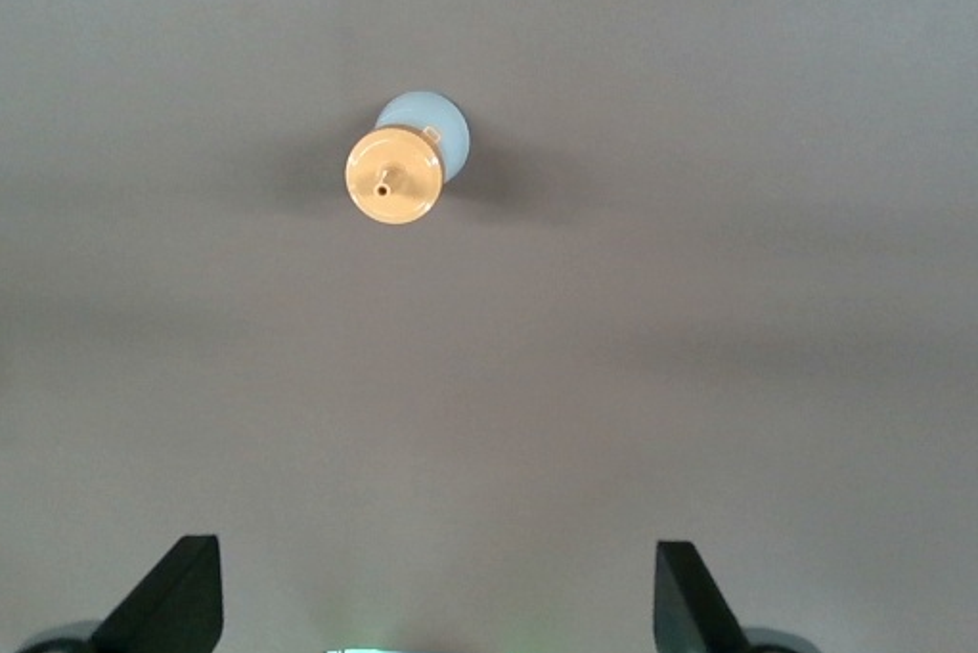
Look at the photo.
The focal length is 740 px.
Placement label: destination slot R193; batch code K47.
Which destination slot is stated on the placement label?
The stated destination slot is R193.

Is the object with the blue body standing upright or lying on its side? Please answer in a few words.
Standing upright

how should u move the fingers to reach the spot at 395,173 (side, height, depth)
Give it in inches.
Left by 1.6 inches, up by 3.7 inches, forward by 9.8 inches.

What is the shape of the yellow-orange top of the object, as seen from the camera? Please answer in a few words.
Round, like a disc

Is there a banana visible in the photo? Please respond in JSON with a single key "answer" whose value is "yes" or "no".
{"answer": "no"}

